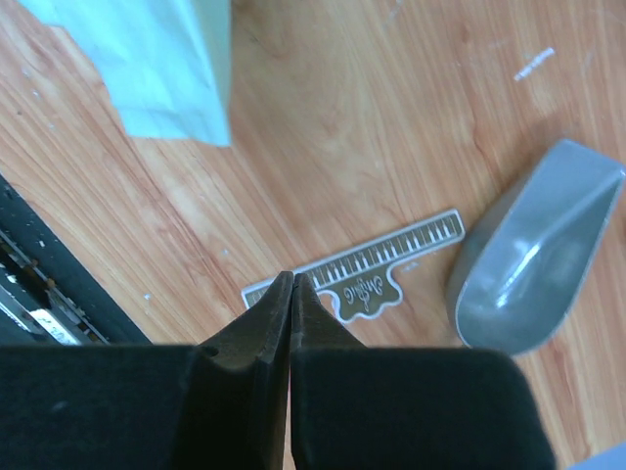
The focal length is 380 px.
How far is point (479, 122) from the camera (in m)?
0.229
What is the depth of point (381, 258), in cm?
24.4
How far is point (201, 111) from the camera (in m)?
0.104
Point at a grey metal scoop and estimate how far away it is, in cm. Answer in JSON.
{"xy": [526, 254], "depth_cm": 25.6}
